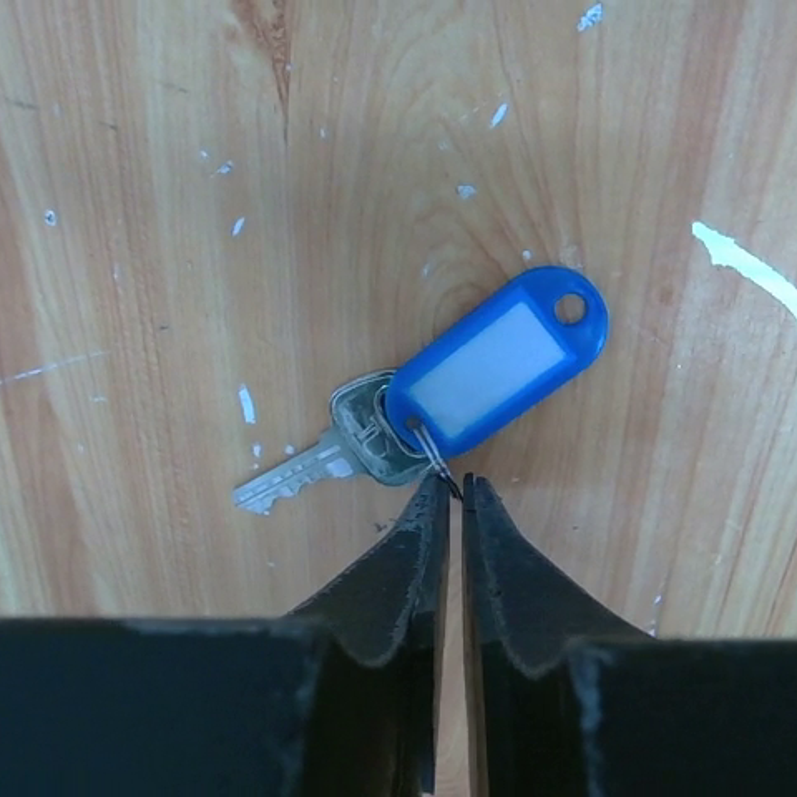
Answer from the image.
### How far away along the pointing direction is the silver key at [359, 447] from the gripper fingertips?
0.3 inches

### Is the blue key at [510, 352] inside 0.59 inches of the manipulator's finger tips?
No

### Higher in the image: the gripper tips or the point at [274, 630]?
The gripper tips

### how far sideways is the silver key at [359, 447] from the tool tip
0.8 inches left

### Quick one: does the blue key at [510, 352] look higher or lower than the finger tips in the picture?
Higher

